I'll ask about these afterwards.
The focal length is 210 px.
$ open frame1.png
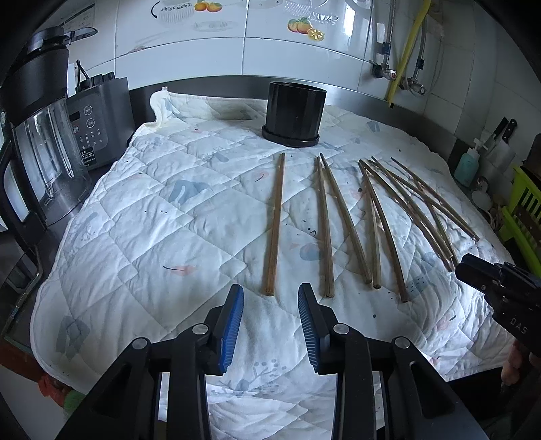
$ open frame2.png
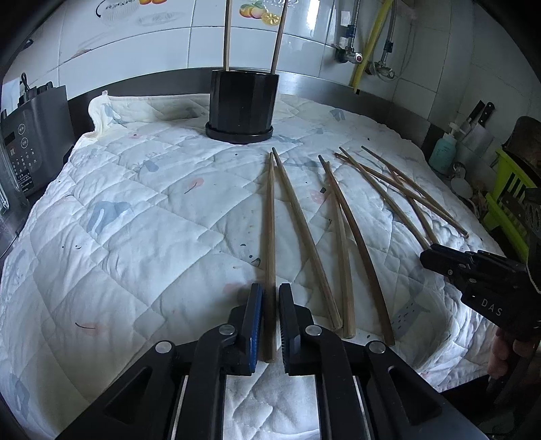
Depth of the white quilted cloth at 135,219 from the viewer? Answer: Roughly 152 mm from the viewpoint.
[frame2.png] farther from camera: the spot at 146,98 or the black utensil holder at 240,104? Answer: The spot at 146,98, it's more distant.
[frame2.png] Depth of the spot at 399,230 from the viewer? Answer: It's 192 mm away.
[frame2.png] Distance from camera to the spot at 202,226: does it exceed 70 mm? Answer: Yep
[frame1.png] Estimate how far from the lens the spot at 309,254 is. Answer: 180 mm, roughly.
